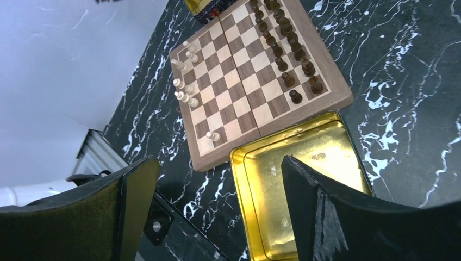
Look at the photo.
### For the next grasp on the gold tin at (316, 141), shift left or shift right?
That's right.

### how far sideways is the board at (245, 110) from the tool tip
0.035 m to the right or so.

### What is the projected distance from the fingertips to the board at (245, 110) along the approach direction?
Around 0.204 m to go.

### How far in the gripper's pointing direction does the gold tin at (316, 141) lie beyond the fingertips?
Around 0.131 m to go.

